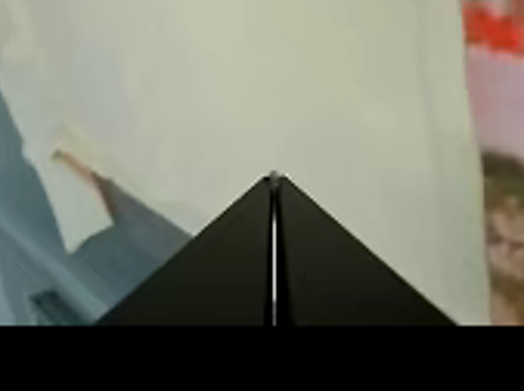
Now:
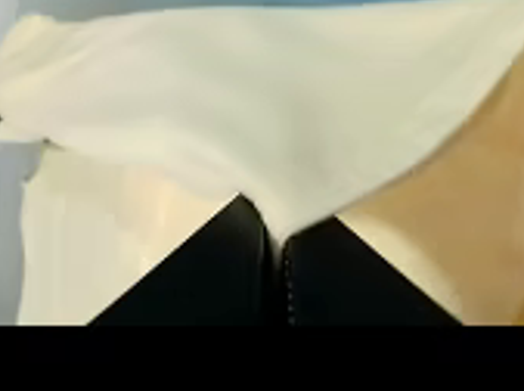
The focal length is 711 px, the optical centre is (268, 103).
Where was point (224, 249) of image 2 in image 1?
on the gripper
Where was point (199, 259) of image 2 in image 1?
on the gripper
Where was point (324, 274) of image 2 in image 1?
on the gripper
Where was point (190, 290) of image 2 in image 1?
on the gripper
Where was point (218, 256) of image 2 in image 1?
on the gripper
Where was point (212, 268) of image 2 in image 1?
on the gripper
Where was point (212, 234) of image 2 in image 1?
on the gripper
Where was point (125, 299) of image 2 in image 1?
on the gripper
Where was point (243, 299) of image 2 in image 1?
on the gripper
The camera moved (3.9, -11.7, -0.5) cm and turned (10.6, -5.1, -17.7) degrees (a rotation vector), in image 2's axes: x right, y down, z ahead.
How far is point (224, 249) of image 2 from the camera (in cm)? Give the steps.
Same point in image 1: it moves with the camera, so can't triangulate
Depth by eye ≈ 14.8 cm
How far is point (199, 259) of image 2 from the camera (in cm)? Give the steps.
Same point in image 1: it moves with the camera, so can't triangulate
Depth by eye ≈ 14.4 cm
